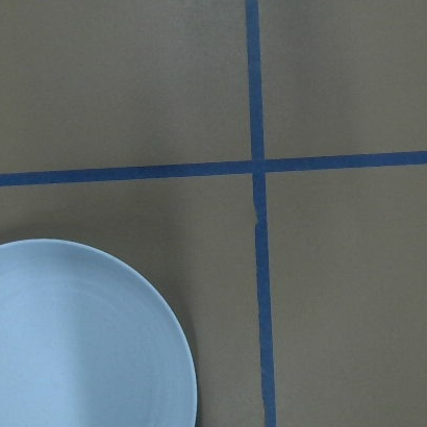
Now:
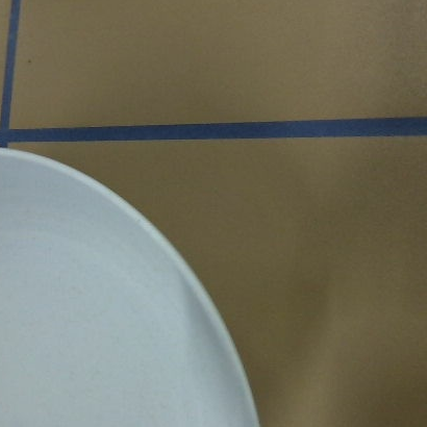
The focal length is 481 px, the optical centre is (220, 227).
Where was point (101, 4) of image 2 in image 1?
out of view
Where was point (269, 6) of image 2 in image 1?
[16, 85]
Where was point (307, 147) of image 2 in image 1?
[56, 190]
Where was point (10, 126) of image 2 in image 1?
out of view
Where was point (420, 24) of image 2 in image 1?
[123, 103]
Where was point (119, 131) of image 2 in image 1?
out of view
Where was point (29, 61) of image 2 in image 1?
out of view
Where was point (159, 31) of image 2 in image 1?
out of view
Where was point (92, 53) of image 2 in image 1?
out of view
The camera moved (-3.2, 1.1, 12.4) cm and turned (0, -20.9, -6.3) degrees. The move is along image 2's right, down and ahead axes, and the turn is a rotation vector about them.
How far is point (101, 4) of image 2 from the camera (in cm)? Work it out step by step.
Same point in image 1: out of view, so can't triangulate
Depth ≈ 34.3 cm
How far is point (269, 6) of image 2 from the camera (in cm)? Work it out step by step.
Same point in image 1: (16, 85)
Lens distortion: small
Corrected for the turn = (16, 85) rotated by (0, 20.9, 6.3) degrees = (217, 85)
Parallax in y = 85 − 6 = 79 px
Pixels from centre = 85 − 227 = -142 px
Depth = (focal length × move down − pixels from centre × move ahead) ÷ parallax = (481 × 1.1 − (-142) × 12.4) ÷ 79 = (529.1 − (-1760.8)) ÷ 79 = 2289.9 ÷ 79 = 29.0 cm
